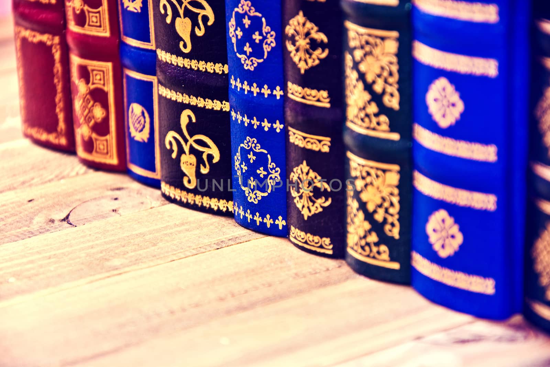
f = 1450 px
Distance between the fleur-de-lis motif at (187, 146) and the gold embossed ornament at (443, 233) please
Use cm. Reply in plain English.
The straight-line distance between the fleur-de-lis motif at (187, 146) and the gold embossed ornament at (443, 233) is 11.3 cm.
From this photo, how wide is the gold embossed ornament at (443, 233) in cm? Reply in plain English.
To fit around the gold embossed ornament at (443, 233), the fingers should spread 1.1 cm.
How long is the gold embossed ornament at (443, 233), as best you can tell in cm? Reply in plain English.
The object referred to as the gold embossed ornament at (443, 233) is roughly 1.5 cm long.
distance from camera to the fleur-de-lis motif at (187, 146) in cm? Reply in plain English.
The fleur-de-lis motif at (187, 146) has a depth from the camera of 53.8 cm.
